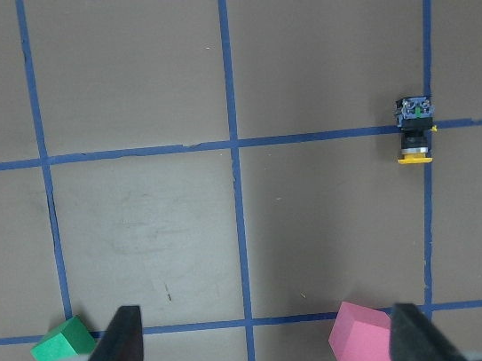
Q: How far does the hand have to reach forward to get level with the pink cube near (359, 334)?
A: 30.4 cm
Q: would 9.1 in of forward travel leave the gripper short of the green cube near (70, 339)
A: Yes
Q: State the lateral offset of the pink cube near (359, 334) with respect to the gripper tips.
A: Right: 12.7 cm
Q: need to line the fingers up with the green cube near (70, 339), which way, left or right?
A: Left
